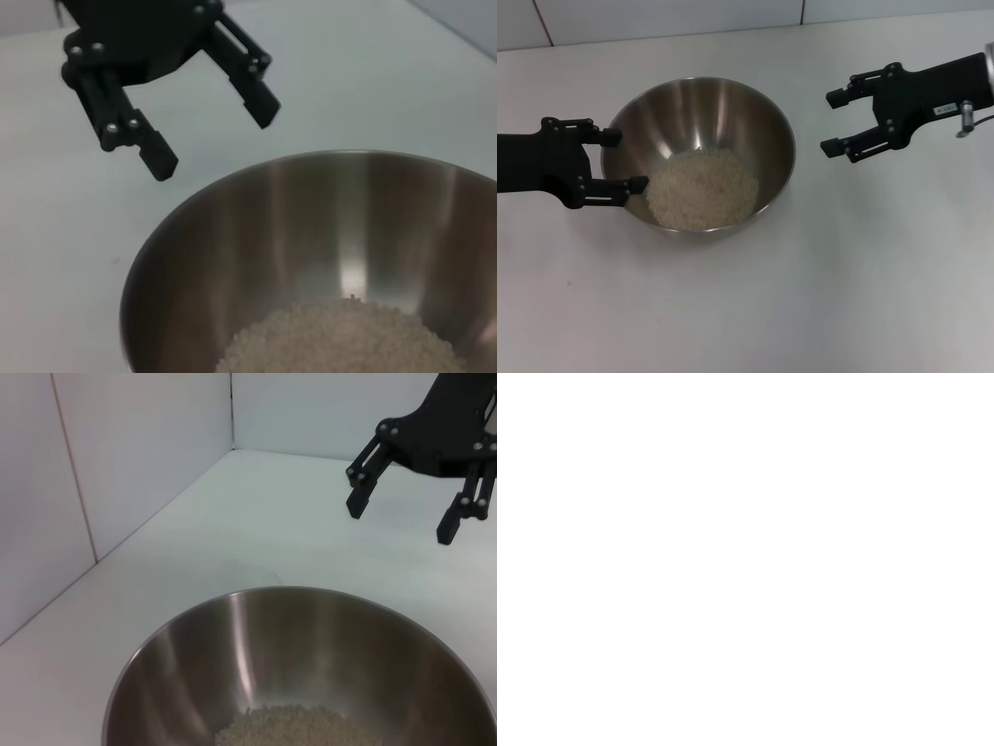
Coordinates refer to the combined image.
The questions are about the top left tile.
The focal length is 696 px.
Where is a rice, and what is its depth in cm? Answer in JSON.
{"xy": [346, 360], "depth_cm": 38.9}
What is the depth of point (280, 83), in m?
0.69
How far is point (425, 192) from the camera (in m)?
0.40
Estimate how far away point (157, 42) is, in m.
0.35
